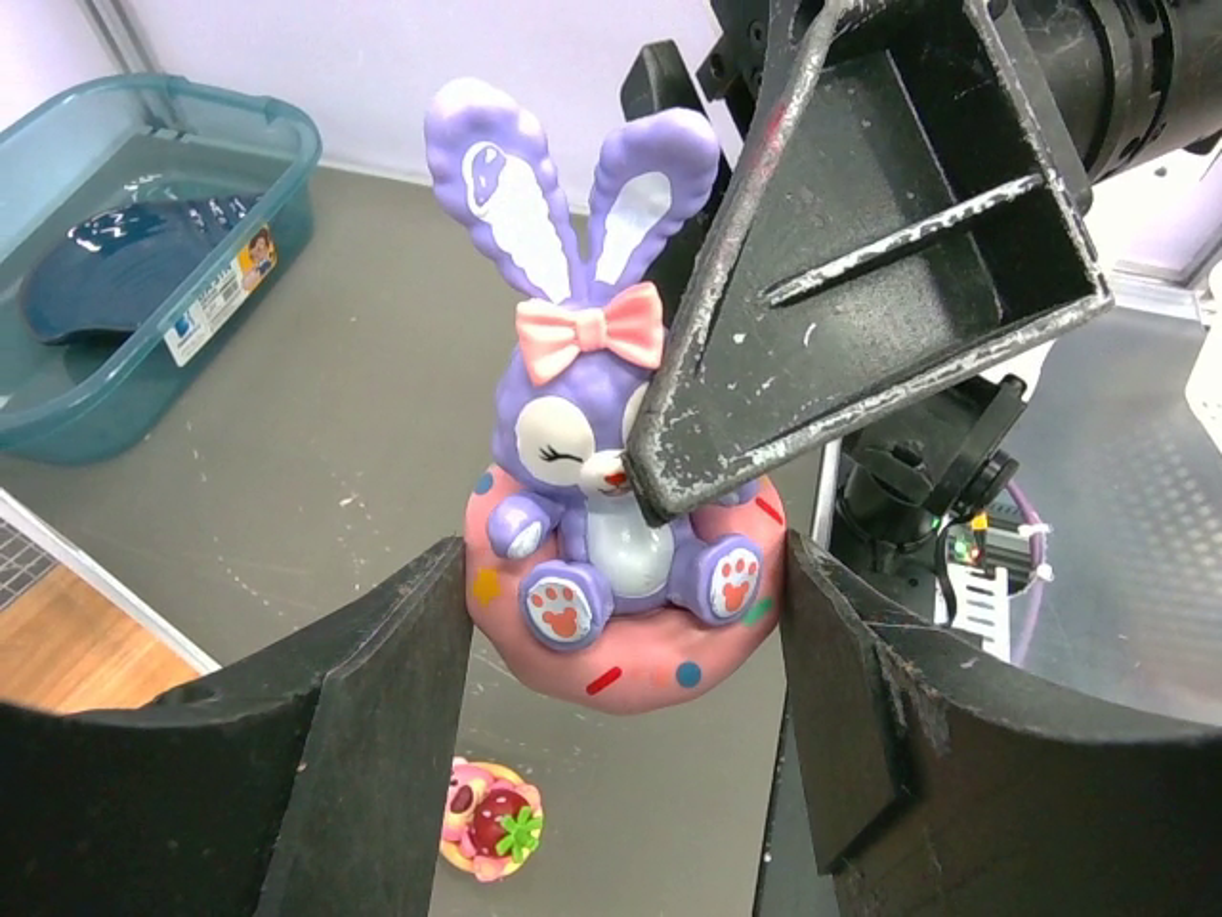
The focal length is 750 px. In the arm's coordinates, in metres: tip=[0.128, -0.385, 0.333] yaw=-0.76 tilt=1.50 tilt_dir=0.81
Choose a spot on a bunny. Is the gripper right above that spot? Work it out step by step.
Bunny: at (592, 335)
Spot straight below the gripper: (625, 555)
Error right in the picture ≈ -0.005 m
Error up in the picture ≈ 0.006 m
Picture right, in the arm's axes = (cos(yaw), sin(yaw)) = (cos(-0.76), sin(-0.76)) = (0.725, -0.689)
Picture up, in the arm's axes = (-sin(yaw), cos(yaw)) = (0.689, 0.725)
Move = error right × picture right + error up × picture up = -0.005 × (0.725, -0.689) + 0.006 × (0.689, 0.725) = (0.001, 0.008) m
Target = tip + move = (0.128, -0.385) + (0.001, 0.008) = (0.129, -0.377) m
Length of the move = √(0.001² + 0.008²) = 0.008 m
Lined up (within 0.02 m)? 0.008 < 0.02, so yes
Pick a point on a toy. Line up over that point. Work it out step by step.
Toy: at (493, 810)
Spot straight below the gripper: (625, 555)
Error right in the picture ≈ -0.064 m
Error up in the picture ≈ 0.001 m
Picture right, in the arm's axes = (cos(yaw), sin(yaw)) = (cos(-0.76), sin(-0.76)) = (0.725, -0.689)
Picture up, in the arm's axes = (-sin(yaw), cos(yaw)) = (0.689, 0.725)
Move = error right × picture right + error up × picture up = -0.064 × (0.725, -0.689) + 0.001 × (0.689, 0.725) = (-0.046, 0.045) m
Target = tip + move = (0.128, -0.385) + (-0.046, 0.045) = (0.082, -0.340) m
Length of the move = √((-0.046)² + 0.045²) = 0.064 m
Lined up before the move (within 0.02 m)? 0.064 ≥ 0.02, so no
